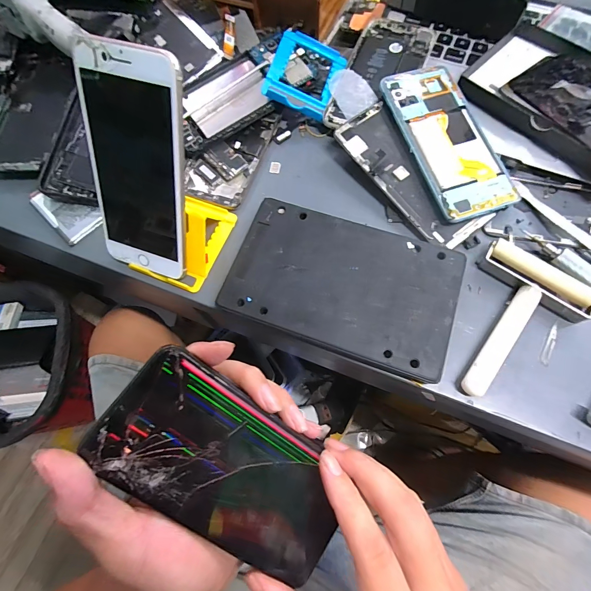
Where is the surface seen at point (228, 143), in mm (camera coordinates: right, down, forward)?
(-66, -150, 321)

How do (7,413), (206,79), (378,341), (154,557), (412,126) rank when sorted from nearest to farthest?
(154,557), (378,341), (412,126), (206,79), (7,413)

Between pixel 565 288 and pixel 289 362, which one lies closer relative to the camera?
pixel 565 288

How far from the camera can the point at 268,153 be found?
325 millimetres

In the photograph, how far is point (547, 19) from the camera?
350 millimetres

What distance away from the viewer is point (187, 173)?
318mm

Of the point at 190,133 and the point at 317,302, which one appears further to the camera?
the point at 190,133

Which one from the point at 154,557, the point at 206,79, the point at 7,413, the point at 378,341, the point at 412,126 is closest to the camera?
the point at 154,557

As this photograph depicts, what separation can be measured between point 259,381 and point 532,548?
1.367 ft

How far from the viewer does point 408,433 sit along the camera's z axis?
2.694 feet

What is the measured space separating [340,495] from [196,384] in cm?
10.3

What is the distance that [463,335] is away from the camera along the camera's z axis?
25.7cm

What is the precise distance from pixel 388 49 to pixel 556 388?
351 mm

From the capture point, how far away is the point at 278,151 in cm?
32.6

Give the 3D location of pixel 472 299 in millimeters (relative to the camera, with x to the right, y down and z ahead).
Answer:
(144, 4, 266)

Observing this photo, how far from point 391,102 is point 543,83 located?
145mm

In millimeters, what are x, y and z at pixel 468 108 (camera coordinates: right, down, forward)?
(162, -176, 305)

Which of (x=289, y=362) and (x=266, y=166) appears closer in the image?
(x=266, y=166)

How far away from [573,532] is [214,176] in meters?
0.56

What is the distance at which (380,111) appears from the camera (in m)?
0.31

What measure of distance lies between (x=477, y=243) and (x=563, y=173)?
10.6cm

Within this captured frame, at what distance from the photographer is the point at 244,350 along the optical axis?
2.436 feet

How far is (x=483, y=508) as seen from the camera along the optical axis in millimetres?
429
